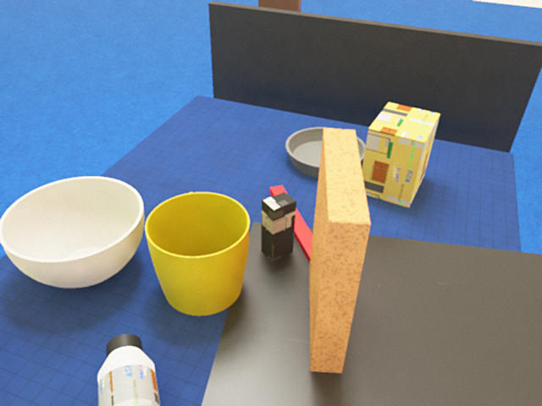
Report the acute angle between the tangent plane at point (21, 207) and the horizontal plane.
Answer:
Approx. 87 degrees
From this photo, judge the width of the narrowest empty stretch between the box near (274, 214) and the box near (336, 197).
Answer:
Approx. 3 centimeters
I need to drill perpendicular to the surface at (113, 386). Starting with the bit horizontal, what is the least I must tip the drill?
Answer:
Approx. 67 degrees
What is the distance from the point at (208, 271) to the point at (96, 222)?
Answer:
Approx. 20 centimeters
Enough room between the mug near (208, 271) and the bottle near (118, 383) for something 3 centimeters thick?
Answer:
Yes
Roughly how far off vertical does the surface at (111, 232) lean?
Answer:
Approx. 43 degrees
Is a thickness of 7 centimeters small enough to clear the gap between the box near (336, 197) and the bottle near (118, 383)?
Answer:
Yes
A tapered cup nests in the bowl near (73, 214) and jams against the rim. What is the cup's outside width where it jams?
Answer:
Approx. 13 centimeters
